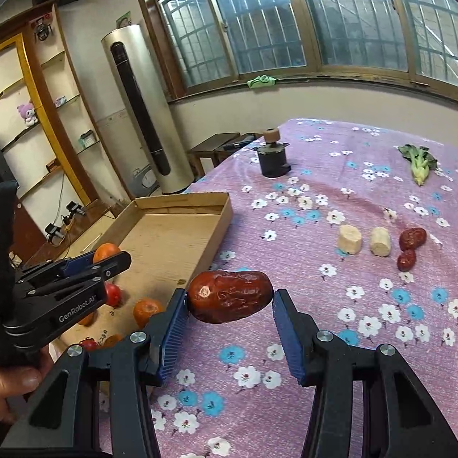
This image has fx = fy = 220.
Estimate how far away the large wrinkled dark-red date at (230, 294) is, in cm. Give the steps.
True size ~ 2.7 cm
Endpoints: (230, 272), (230, 321)
Size in the image = 321 - 272 = 49 px
Depth = focal length * true size / size in the image = 220 * 2.7 / 49 = 12.1 cm
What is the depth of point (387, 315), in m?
0.178
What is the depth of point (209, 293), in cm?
11.2
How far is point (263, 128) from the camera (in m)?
1.478
